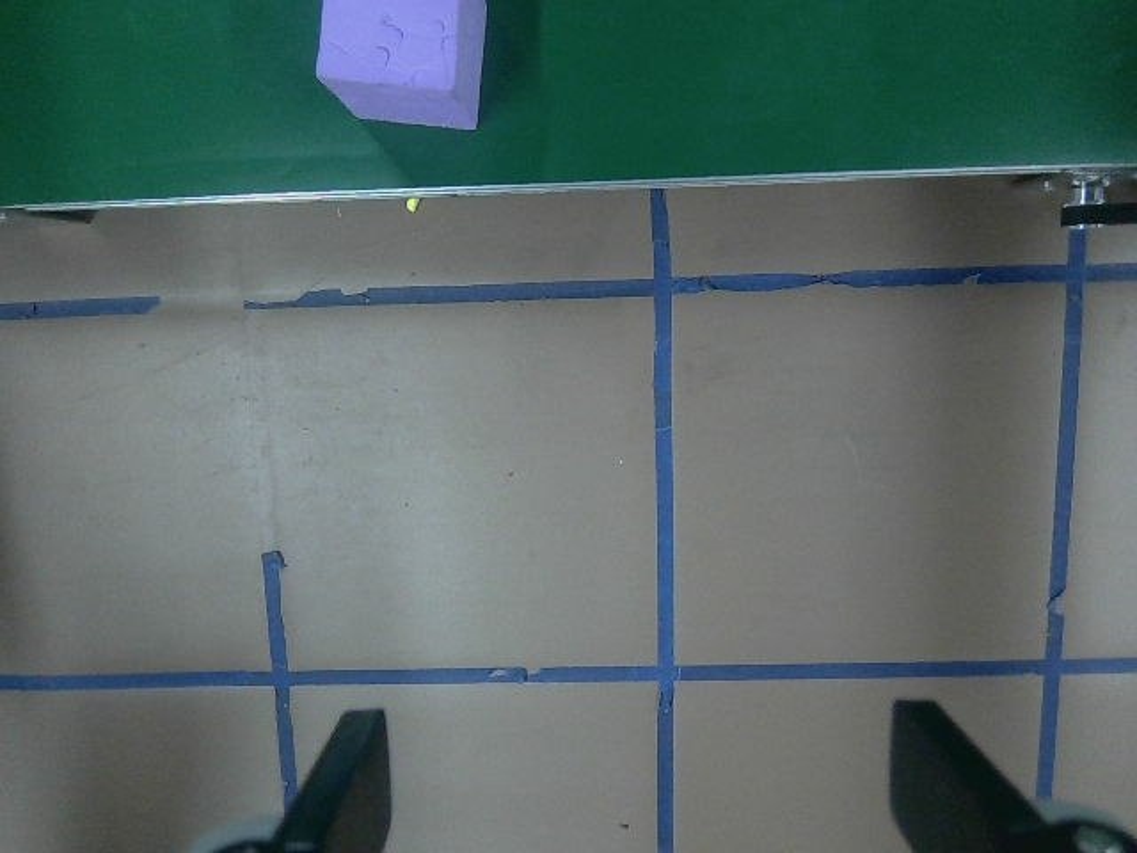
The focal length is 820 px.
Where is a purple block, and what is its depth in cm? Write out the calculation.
Location: (400, 61)
Edge pixels: (318, 51), (481, 65)
Span in pixels = √((481 - 318)² + (65 - 51)²) = 164 px
Physical span ≈ 7.0 cm
Depth = focal length × physical span / span in pixels = 820 × 7.0 / 164 = 35.0 cm
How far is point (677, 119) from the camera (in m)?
0.399
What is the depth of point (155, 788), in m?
0.543
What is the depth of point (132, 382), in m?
0.504
